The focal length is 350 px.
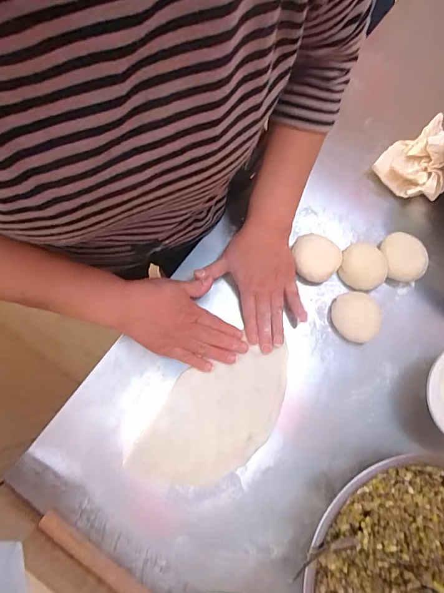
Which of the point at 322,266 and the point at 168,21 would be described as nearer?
the point at 168,21

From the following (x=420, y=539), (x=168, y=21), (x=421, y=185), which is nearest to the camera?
(x=168, y=21)

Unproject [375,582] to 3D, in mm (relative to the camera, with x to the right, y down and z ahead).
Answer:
(166, 309, 381)

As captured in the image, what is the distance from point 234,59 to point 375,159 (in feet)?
1.28

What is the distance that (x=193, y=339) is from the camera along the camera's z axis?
1.421 feet

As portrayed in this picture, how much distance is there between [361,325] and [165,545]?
0.36 meters

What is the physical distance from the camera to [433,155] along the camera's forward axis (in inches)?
20.03

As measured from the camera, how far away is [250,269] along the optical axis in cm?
44.7

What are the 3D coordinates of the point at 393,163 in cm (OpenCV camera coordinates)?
(25.2, -19.5, 51.8)

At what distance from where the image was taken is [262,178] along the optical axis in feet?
1.37

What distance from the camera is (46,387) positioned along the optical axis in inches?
47.74

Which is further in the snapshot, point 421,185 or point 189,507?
point 421,185

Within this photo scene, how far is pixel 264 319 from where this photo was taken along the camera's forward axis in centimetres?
45.6

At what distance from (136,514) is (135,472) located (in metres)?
0.05

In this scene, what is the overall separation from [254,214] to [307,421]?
0.27 meters

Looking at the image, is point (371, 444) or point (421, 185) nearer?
point (371, 444)

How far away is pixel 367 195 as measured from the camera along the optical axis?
0.53 metres

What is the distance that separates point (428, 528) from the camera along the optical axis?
39.3cm

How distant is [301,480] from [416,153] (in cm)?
48.6

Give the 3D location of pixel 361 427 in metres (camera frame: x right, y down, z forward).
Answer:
(0.177, 0.166, 0.449)

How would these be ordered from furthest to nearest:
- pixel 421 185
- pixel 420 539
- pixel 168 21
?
pixel 421 185 > pixel 420 539 > pixel 168 21

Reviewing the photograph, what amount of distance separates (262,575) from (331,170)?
54.7 cm

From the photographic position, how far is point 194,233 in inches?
18.27
